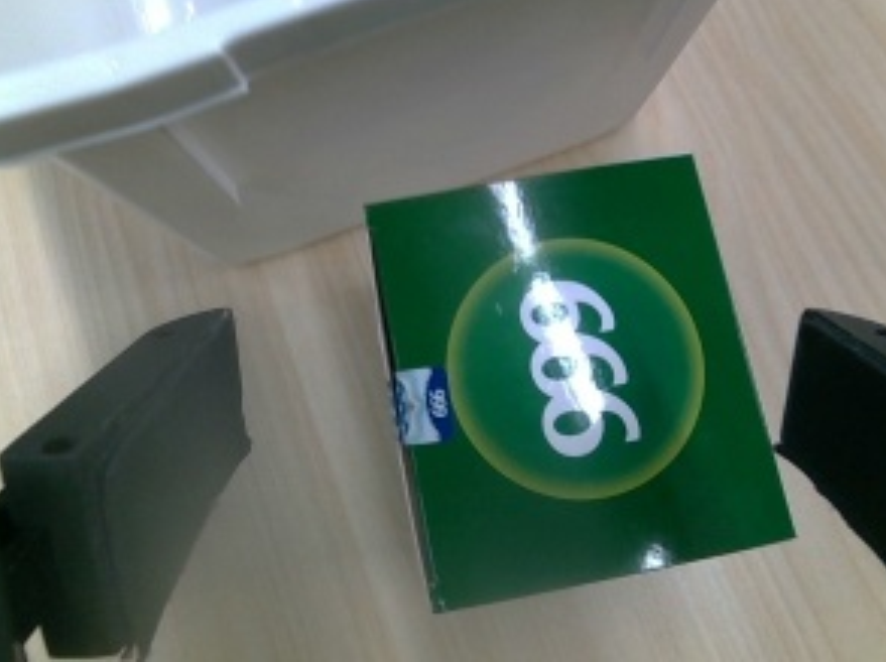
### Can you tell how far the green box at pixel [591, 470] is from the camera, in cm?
13.3 cm.

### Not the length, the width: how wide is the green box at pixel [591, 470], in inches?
2.9 in.

